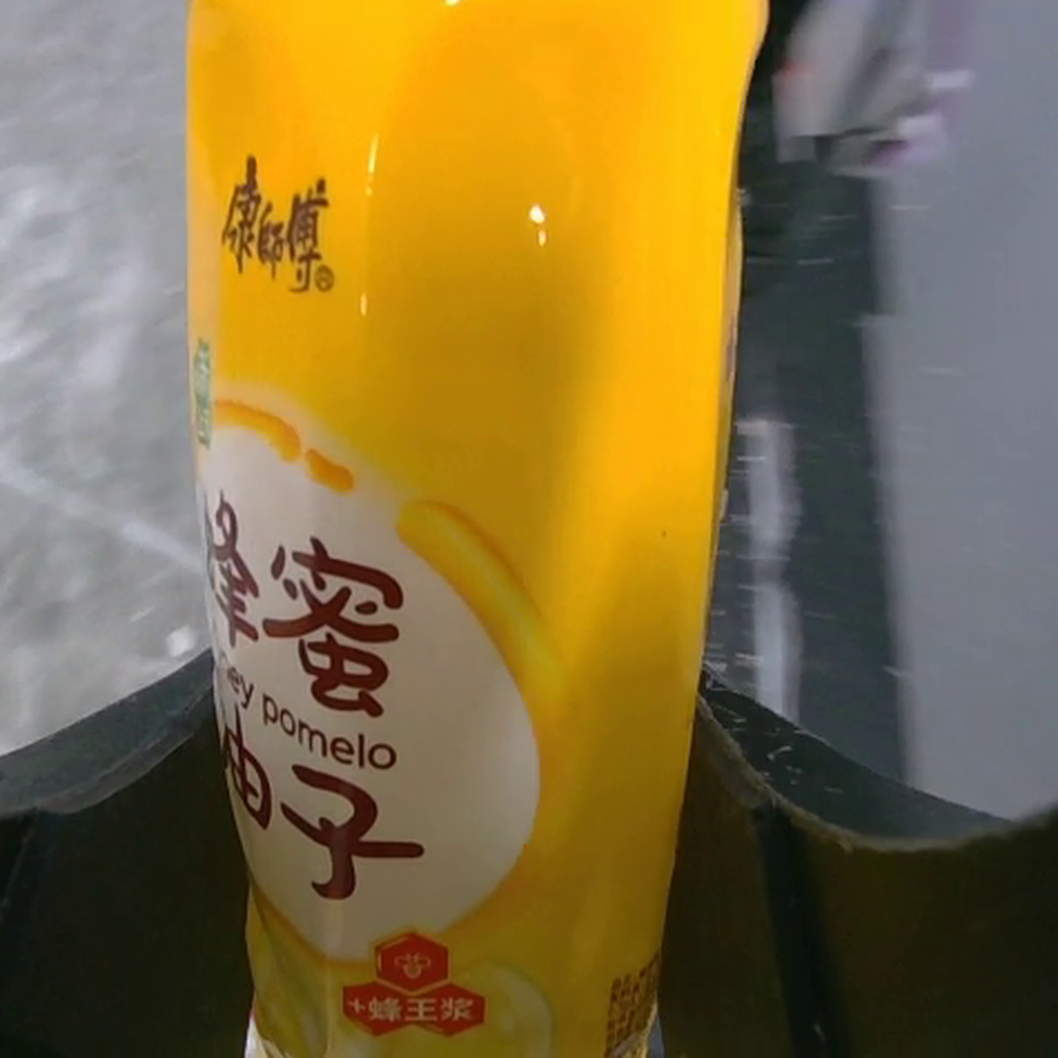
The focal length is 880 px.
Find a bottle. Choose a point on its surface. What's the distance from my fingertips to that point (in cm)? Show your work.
Where the fingertips would meet: pixel (468, 633), depth ≈ 14.9 cm
Bottle: pixel (464, 212), depth ≈ 5.6 cm
Forward = object depth - fingertip depth = 5.6 - 14.9 = -9.3 cm
Right of the fingertips ≈ 0.3 cm
Down from the fingertips ≈ -3.8 cm
Distance = √(forward² + right² + down²) = √((-9.3)² + 0.3² + (-3.8)²) = 10.1 cm
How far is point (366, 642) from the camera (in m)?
0.068
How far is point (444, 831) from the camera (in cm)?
7.4
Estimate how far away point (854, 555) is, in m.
0.326
